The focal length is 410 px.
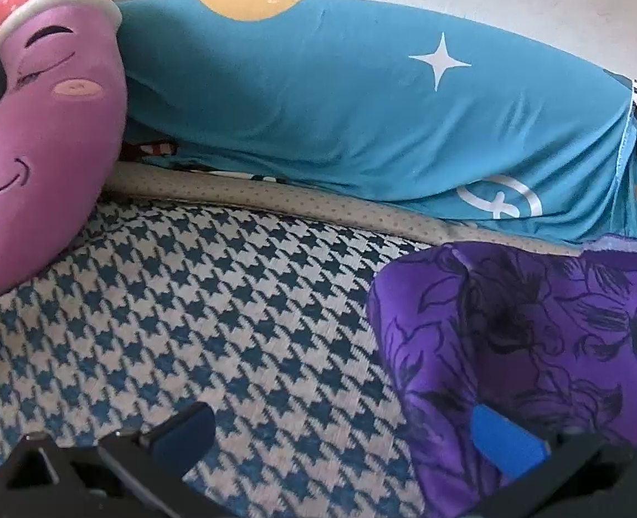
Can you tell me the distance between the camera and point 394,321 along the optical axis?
19.5cm

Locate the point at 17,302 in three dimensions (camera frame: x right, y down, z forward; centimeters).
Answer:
(-21.2, 2.3, 23.2)

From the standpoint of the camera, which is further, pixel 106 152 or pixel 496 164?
pixel 496 164

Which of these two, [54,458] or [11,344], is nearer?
[54,458]

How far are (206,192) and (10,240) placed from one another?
16.8cm

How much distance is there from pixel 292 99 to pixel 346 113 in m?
0.048

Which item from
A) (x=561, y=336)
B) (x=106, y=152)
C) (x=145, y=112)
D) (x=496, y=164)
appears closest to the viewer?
(x=561, y=336)

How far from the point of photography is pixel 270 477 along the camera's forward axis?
7.49 inches

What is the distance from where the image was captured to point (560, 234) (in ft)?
1.074

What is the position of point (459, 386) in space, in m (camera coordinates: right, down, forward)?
(0.059, 0.053, 0.160)

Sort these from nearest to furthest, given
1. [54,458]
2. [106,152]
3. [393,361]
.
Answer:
[54,458] < [393,361] < [106,152]

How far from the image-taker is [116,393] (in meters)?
0.218

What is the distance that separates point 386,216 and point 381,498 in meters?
0.223

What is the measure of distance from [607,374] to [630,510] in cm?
18.1

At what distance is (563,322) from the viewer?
0.227 m

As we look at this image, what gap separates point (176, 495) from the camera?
6.6 cm

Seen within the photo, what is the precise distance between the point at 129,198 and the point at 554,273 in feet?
1.181

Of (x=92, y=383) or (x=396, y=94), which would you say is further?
(x=396, y=94)

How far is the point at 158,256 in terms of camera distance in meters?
0.292

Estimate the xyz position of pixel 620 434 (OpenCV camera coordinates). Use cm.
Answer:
(15.6, 8.7, 15.7)

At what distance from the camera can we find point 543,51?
29.1 cm

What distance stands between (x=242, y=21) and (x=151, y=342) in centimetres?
28.3

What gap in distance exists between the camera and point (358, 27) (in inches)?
12.29
